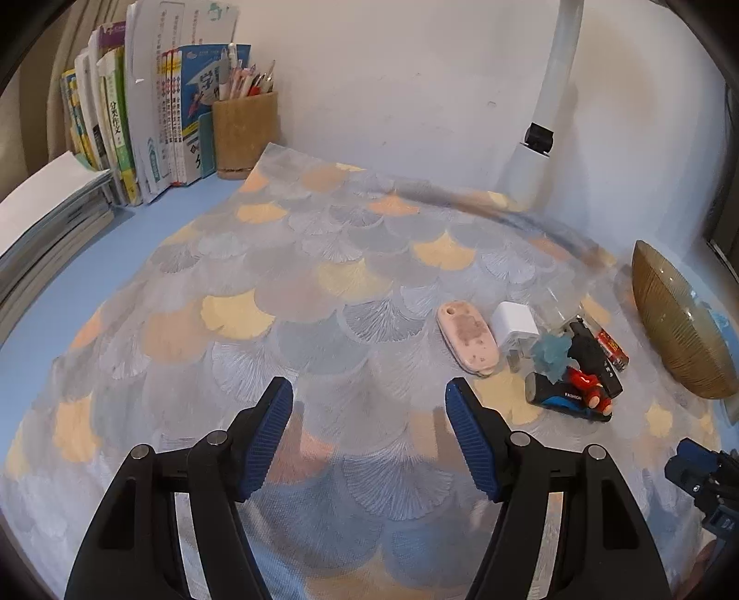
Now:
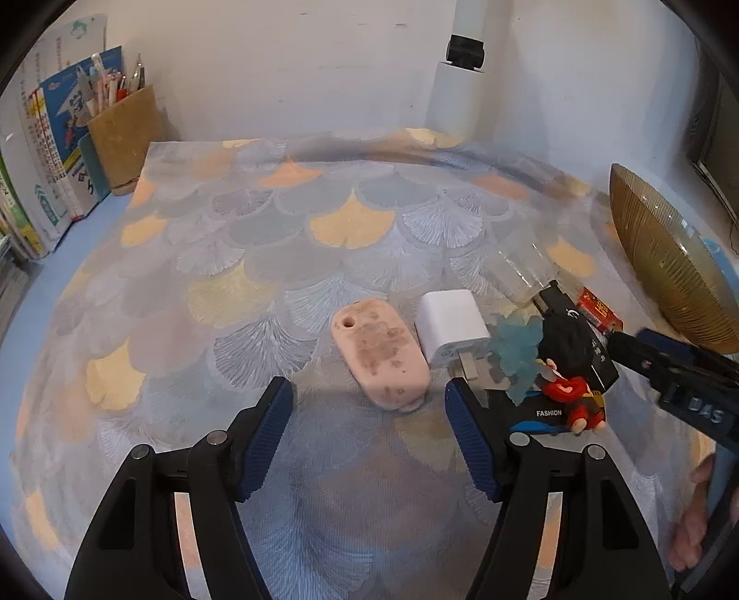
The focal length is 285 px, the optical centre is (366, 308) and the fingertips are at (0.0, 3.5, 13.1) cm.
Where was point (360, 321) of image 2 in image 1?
[458, 312]
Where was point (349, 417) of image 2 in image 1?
[445, 373]
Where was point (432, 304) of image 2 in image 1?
[505, 309]
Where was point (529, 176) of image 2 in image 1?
[570, 243]
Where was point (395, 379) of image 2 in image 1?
[479, 351]
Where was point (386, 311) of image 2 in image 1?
[473, 310]
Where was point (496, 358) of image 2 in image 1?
[540, 353]
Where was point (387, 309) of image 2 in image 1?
[473, 309]
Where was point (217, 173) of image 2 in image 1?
[327, 187]
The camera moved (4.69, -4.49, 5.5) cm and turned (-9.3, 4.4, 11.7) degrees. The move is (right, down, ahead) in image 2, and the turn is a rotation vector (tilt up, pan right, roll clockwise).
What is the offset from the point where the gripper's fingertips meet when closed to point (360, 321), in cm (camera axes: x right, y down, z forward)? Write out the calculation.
Match in image 1: (458, 312)
Lens distortion: small
Corrected for the turn = (458, 312) rotated by (9.3, -4.4, -11.7) degrees = (430, 250)
Parallax in y = 250 - 321 = -71 px
Pixels from centre = 250 - 308 = -58 px
Depth = (focal length * move down - pixels from centre * move ahead) / parallax = (285 * (-4.49) - (-58) * 5.5) / (-71) = (-1279.65 - (-319)) / (-71) = -960.65 / (-71) = 13.5 cm
Right of the camera = (x - centre x) * depth / focal length = (360 - 366) * 13.5 / 285 = -0.3 cm
Down from the camera = (y - centre y) * depth / focal length = (321 - 308) * 13.5 / 285 = 0.6 cm
From the fingertips = (right, down, depth) - fingertips = (-0.3, 0.6, 13.5) - (0.0, 3.5, 13.1) = (-0.3, -2.9, 0.4) cm
Is that point where the fingertips would close? no
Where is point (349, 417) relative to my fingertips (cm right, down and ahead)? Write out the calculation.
Match in image 1: (445, 373)
Lens distortion: small
Corrected for the turn = (445, 373) rotated by (9.3, -4.4, -11.7) degrees = (427, 311)
Parallax in y = 311 - 417 = -106 px
Pixels from centre = 311 - 308 = 3 px
Depth = (focal length * move down - pixels from centre * move ahead) / parallax = (285 * (-4.49) - 3 * 5.5) / (-106) = (-1279.65 - 16.5) / (-106) = -1296.15 / (-106) = 12.2 cm
Right of the camera ~ -0.8 cm
Down from the camera ~ 5.0 cm
From the fingertips = (right, down, depth) - fingertips = (-0.8, 5.0, 12.2) - (0.0, 3.5, 13.1) = (-0.8, 1.5, -0.9) cm
Is that point where the fingertips would close? maybe
